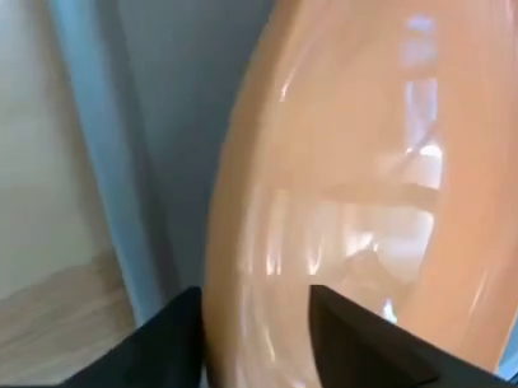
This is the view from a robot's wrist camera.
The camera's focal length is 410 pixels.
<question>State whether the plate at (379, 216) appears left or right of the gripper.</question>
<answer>right</answer>
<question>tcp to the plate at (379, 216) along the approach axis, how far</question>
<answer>49 millimeters</answer>
